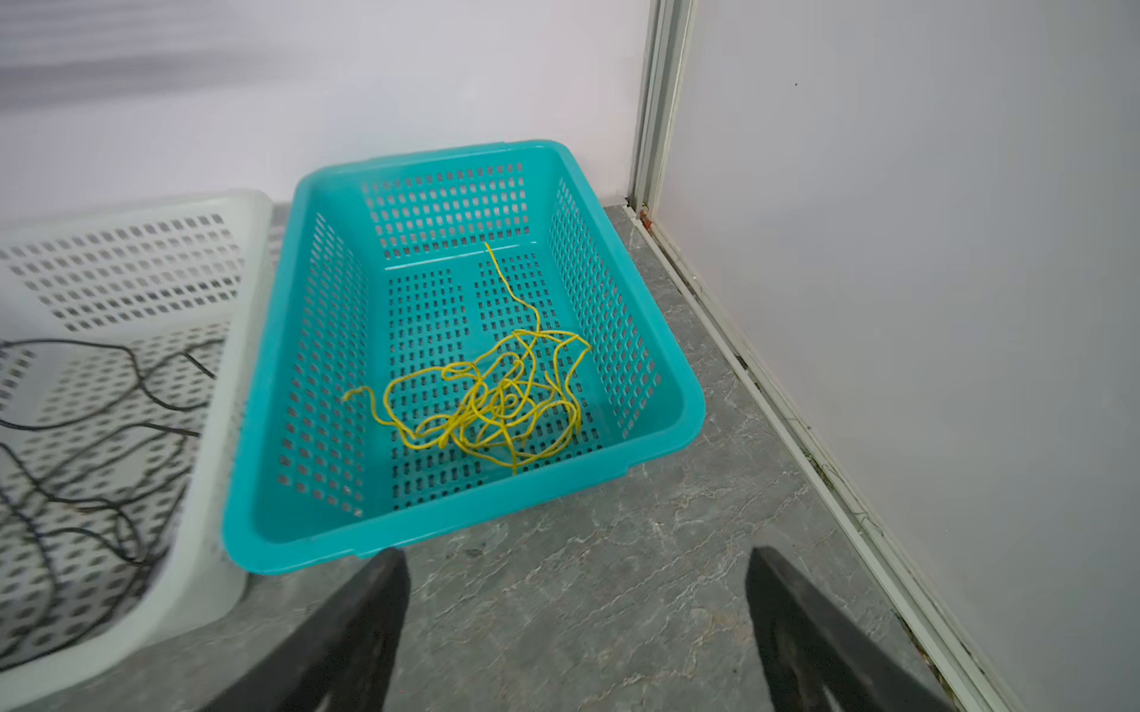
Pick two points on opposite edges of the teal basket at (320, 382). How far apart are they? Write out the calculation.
Actual span ≈ 25.9 cm
Edge pixels: (251, 388), (641, 280)
Apparent span = sqrt((641 - 251)^2 + (388 - 280)^2) = 405 px
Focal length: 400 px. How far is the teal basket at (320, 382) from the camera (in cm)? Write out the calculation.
Distance from the camera = focal length * actual span / apparent span = 400 * 25.9 / 405 = 25.6 cm
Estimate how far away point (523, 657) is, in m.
0.25
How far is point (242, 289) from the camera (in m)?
0.28
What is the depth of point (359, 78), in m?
0.40
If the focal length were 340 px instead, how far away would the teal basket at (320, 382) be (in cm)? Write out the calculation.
Distance from the camera = focal length * actual span / apparent span = 340 * 25.9 / 405 = 21.7 cm
